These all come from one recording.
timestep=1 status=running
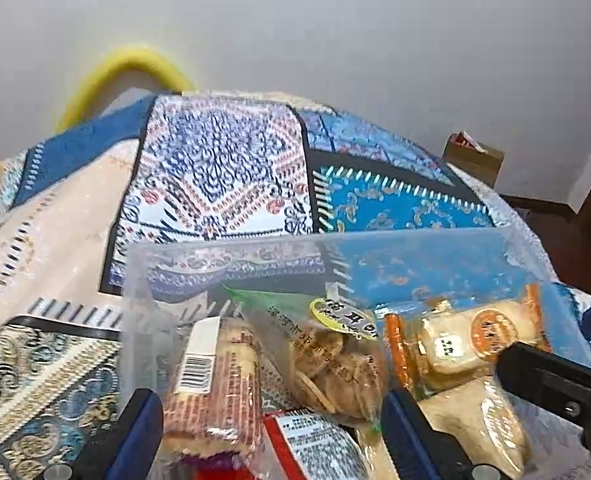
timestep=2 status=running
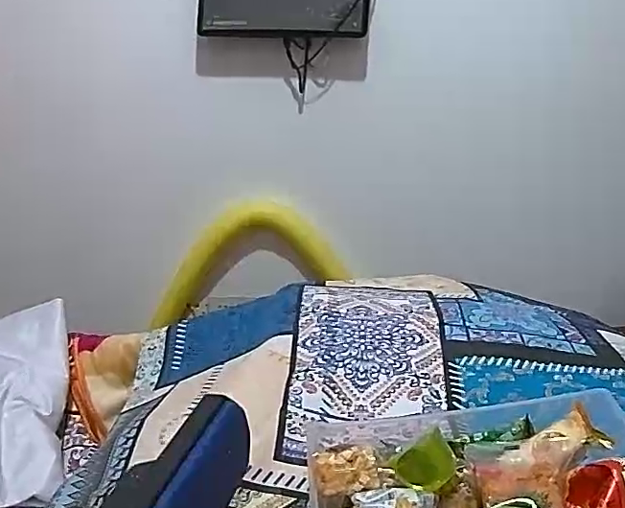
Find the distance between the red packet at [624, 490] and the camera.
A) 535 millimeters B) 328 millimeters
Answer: B) 328 millimeters
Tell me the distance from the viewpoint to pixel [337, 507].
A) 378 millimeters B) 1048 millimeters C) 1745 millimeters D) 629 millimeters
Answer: A) 378 millimeters
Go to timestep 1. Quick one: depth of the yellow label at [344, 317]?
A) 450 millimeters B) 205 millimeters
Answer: B) 205 millimeters
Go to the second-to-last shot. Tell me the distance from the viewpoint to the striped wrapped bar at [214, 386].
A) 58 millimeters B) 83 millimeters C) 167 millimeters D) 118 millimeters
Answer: C) 167 millimeters
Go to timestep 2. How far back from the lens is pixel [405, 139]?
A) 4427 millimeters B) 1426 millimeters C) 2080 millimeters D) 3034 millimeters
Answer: B) 1426 millimeters
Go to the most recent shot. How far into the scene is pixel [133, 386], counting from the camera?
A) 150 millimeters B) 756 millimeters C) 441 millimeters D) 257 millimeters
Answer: B) 756 millimeters
